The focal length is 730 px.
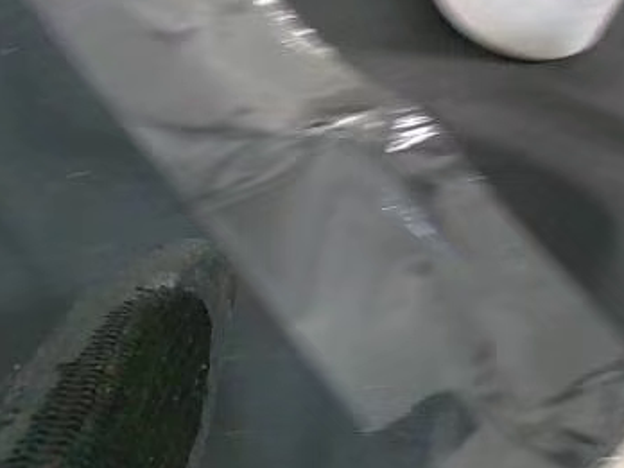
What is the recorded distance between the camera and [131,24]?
218mm

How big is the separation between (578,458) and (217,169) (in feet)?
0.380

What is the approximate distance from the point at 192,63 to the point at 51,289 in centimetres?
8.0

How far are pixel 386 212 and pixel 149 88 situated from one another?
0.073 metres

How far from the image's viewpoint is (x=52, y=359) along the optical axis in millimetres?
76

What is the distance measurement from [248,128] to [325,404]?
8.1 centimetres

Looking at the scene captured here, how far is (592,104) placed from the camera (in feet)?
0.806

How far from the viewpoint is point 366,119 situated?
0.721 ft

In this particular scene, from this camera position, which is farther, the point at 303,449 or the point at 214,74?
the point at 214,74

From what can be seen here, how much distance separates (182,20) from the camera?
22.5cm

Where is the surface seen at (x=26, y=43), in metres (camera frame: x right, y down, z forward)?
(-0.076, -0.051, 0.205)

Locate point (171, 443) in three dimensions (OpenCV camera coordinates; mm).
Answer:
(-15, 23, 84)

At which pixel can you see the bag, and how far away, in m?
[320,167], 0.206 m

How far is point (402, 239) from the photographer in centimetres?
19.9

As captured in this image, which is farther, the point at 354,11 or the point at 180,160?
the point at 354,11

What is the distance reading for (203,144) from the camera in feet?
0.654

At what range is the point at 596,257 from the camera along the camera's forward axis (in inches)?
8.24

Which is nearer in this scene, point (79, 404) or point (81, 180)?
point (79, 404)
